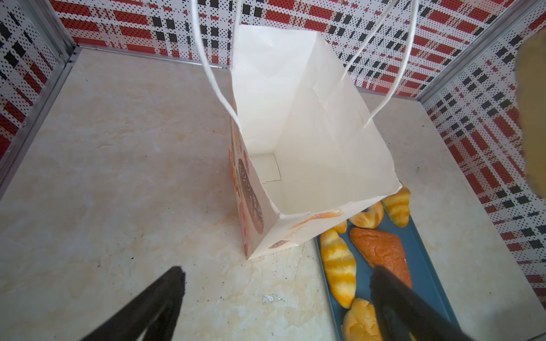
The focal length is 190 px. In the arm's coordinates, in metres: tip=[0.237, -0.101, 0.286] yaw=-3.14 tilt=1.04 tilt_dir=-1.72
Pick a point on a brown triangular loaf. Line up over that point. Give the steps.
Brown triangular loaf: at (381, 251)
Where the gripper would land: (234, 291)
Error right in the image ~ 0.273 m
Error up in the image ~ 0.063 m
Image right, in the arm's axes = (cos(yaw), sin(yaw)) = (cos(-3.14), sin(-3.14)) = (-1.000, -0.002)
Image up, in the arm's axes = (-sin(yaw), cos(yaw)) = (0.002, -1.000)
Move = error right * image right + error up * image up = 0.273 * (-1.000, -0.002) + 0.063 * (0.002, -1.000) = (-0.273, -0.064) m
New position = tip + move = (0.237, -0.101) + (-0.273, -0.064) = (-0.036, -0.165) m
Distance to move = sqrt((-0.273)**2 + (-0.064)**2) = 0.280 m
Lined up before the move (within 0.02 m)? 0.280 >= 0.02, so no
